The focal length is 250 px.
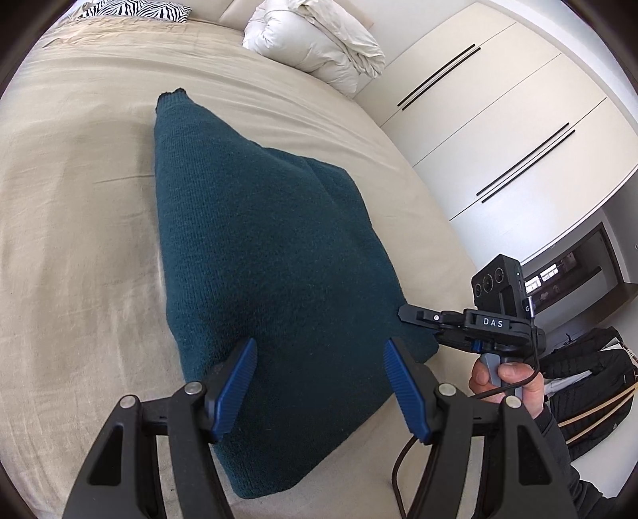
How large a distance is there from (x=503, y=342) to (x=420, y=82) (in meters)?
2.127

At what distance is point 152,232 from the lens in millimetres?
152

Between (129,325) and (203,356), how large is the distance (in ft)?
0.200

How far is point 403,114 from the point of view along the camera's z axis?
5.089ft

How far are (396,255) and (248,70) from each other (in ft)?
2.015

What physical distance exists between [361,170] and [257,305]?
0.444 m

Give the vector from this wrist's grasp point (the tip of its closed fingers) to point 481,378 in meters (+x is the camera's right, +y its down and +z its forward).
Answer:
(0.167, 0.069, 0.061)

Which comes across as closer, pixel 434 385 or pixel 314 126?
pixel 434 385

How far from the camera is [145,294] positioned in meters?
0.131

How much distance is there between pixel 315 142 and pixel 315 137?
25mm

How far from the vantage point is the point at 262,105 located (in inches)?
15.13

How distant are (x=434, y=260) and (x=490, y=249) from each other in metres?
1.153

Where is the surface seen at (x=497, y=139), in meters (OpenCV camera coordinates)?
(1.191, -0.890, 1.095)

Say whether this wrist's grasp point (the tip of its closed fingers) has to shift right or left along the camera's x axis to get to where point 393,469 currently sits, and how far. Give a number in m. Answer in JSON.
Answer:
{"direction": "right", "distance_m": 0.074}

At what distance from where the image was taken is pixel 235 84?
0.376 meters

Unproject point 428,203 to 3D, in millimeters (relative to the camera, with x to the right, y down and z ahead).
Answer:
(388, -245, 756)

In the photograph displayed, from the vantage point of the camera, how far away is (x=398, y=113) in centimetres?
157.6

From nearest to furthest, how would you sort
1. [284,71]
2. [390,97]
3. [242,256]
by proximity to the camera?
1. [242,256]
2. [284,71]
3. [390,97]

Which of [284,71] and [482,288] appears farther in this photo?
[284,71]

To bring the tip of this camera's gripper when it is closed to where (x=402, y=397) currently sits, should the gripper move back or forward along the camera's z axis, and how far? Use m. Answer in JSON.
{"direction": "back", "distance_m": 0.048}

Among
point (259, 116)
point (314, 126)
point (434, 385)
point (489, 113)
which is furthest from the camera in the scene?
point (489, 113)

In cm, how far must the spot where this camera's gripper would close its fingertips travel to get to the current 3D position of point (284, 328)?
2.1

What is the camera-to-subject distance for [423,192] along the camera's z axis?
800 mm

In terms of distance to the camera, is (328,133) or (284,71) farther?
(284,71)

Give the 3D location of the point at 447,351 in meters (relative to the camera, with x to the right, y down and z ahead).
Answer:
(0.216, 0.126, 0.349)

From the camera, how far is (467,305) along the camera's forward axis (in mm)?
515

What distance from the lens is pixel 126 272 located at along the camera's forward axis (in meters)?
0.127
